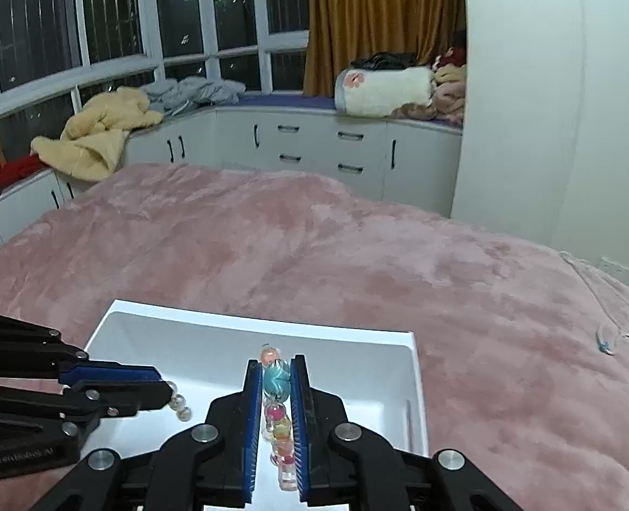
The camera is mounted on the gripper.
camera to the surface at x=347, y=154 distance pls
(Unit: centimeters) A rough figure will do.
158 cm
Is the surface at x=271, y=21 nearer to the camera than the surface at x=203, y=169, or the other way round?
The surface at x=203, y=169
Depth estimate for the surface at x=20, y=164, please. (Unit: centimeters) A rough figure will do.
101 cm
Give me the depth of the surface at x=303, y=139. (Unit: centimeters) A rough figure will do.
166 cm
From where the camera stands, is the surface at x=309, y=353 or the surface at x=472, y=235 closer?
The surface at x=309, y=353
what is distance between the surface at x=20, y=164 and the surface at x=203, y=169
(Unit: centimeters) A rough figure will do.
101 cm
